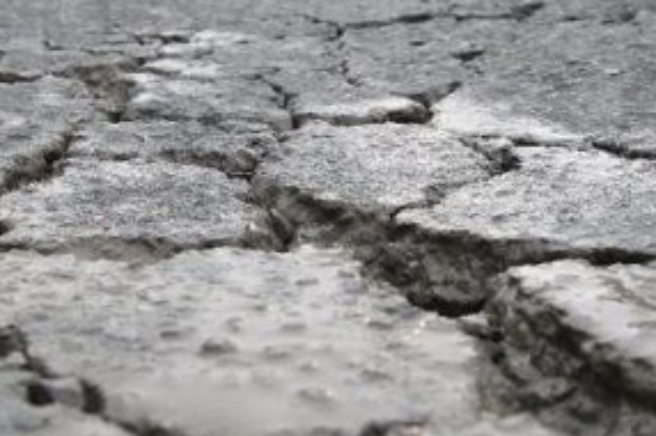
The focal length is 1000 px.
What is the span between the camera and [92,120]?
68.5 inches

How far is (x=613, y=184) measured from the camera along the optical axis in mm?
1326

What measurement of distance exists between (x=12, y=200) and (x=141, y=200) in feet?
0.55

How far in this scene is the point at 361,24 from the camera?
275 centimetres

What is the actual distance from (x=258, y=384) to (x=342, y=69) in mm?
1399

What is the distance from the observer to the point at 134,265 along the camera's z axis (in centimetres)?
110

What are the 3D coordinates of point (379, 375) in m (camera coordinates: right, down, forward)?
(0.04, 0.13, 0.85)

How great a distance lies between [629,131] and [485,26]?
3.61 feet

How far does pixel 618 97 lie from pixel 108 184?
0.94m

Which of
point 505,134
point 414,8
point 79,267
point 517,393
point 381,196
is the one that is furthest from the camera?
point 414,8

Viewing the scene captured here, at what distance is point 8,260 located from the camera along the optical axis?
1091 millimetres

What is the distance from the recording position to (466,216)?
3.95 feet

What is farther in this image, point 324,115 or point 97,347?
point 324,115

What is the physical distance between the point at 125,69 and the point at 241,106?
453 mm

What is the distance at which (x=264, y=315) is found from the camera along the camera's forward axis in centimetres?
97

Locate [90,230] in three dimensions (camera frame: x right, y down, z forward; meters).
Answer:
(-0.28, 0.01, 1.19)

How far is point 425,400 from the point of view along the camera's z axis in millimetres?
813

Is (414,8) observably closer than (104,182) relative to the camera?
No

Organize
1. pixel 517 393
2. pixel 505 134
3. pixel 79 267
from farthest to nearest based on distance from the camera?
pixel 505 134 > pixel 79 267 > pixel 517 393

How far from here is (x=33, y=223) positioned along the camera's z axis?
121cm

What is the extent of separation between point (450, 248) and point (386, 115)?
0.66m

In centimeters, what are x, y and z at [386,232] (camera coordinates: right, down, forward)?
(7, 2, 120)
